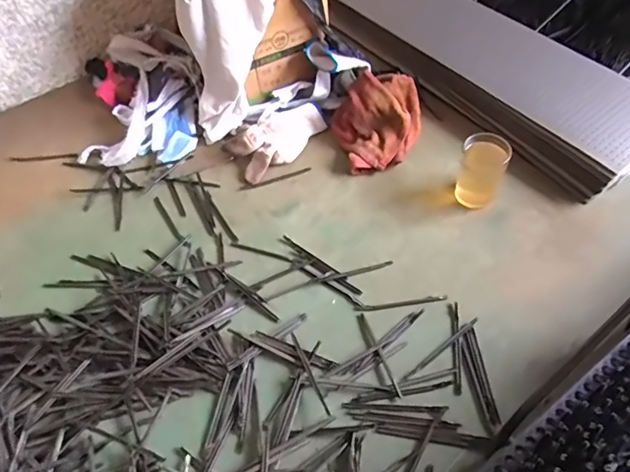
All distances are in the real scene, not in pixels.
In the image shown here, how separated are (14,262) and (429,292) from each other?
0.54m

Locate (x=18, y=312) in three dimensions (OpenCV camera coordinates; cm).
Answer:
(-36.3, 9.4, 59.2)

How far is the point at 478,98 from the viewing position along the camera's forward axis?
2.281 ft

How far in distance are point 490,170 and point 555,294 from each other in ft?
0.53

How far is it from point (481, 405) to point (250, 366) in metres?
0.24

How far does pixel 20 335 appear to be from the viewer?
54.3 centimetres

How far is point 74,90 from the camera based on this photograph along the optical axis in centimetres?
85.4

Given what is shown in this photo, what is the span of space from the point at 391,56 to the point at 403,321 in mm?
490

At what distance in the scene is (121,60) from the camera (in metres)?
0.82

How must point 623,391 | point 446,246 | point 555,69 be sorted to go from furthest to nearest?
1. point 555,69
2. point 446,246
3. point 623,391

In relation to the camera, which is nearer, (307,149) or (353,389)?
(353,389)

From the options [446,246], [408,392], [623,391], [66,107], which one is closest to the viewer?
[623,391]

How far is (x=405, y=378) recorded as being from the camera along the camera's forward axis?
1.609 feet

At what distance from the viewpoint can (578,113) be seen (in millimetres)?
746

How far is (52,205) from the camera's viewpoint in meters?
0.69

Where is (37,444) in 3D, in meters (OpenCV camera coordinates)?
(-0.275, 0.207, 0.480)

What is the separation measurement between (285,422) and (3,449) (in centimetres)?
27.3

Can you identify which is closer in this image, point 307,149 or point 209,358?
point 209,358

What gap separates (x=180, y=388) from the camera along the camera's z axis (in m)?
0.51

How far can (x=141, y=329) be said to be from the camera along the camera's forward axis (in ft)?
1.78

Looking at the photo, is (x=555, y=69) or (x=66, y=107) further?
(x=66, y=107)

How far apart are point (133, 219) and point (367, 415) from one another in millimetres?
412

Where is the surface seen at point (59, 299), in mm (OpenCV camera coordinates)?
(-316, 79, 598)
